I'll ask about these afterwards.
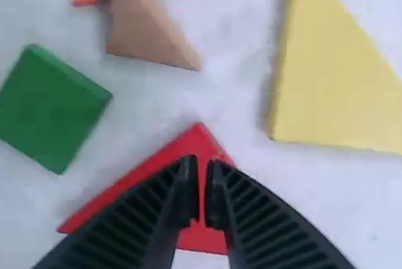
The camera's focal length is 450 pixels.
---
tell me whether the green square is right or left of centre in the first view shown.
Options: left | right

left

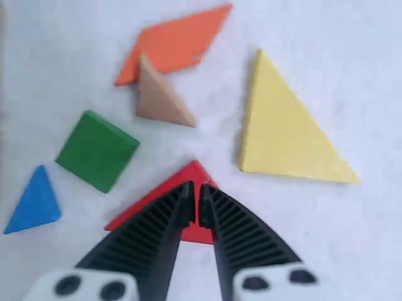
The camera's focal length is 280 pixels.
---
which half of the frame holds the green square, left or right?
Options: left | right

left

